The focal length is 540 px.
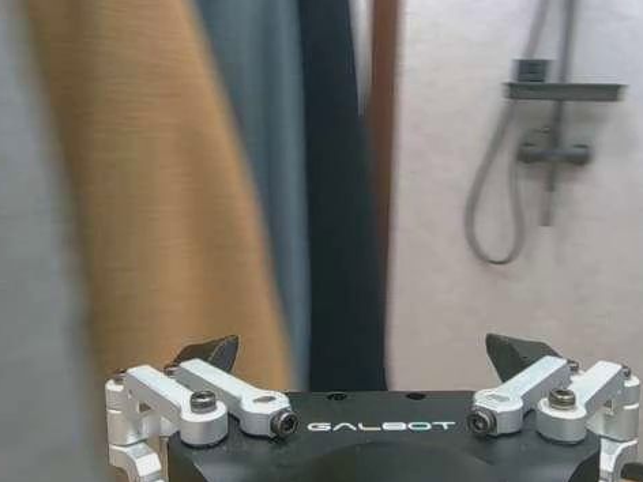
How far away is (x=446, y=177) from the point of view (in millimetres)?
1604

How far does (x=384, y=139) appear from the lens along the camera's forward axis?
2.649 ft

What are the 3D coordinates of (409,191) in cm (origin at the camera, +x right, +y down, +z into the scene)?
(27.3, -15.4, 165.5)

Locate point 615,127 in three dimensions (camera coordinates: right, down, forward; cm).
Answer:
(79.1, -30.6, 140.5)

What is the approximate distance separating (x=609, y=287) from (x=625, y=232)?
6.55 inches

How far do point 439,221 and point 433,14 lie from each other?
60.9cm

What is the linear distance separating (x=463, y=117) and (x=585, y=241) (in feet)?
1.620

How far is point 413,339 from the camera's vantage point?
1759 millimetres

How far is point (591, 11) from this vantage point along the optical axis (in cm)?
136.4

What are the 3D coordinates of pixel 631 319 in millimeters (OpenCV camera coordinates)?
(879, 222, 1494)

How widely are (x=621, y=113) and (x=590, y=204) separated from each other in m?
0.257

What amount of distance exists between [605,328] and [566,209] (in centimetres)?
36.8

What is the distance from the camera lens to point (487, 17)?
57.57 inches

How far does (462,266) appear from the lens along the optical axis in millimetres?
1645

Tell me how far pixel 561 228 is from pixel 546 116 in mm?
320

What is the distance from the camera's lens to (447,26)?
1.507 metres

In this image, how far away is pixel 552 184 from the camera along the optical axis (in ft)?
4.684

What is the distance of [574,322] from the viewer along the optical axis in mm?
1556
